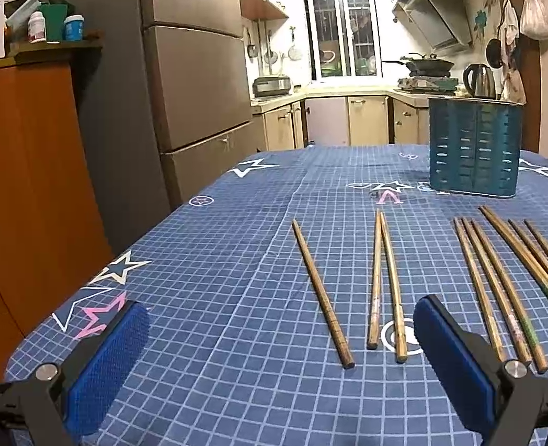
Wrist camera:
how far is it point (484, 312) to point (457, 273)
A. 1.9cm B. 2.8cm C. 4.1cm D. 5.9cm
D. 5.9cm
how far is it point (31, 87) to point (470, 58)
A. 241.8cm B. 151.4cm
A. 241.8cm
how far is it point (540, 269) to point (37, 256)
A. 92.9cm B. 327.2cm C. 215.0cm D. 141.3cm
A. 92.9cm
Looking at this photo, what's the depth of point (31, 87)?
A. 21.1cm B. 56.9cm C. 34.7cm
B. 56.9cm
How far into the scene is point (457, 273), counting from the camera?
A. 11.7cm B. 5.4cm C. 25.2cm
C. 25.2cm
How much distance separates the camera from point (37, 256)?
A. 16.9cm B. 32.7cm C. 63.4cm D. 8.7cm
C. 63.4cm
